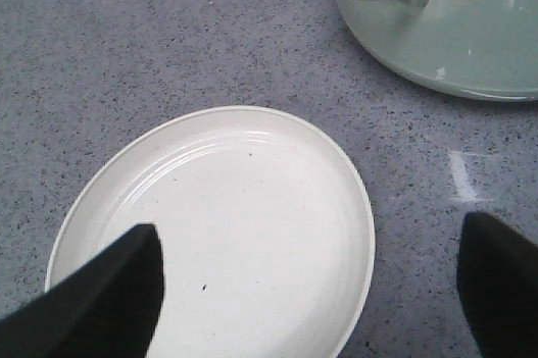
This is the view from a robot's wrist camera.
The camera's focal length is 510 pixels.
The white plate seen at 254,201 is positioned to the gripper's left.
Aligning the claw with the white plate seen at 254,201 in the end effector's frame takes 33 mm left and 96 mm down.
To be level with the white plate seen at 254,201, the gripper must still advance 187 mm.
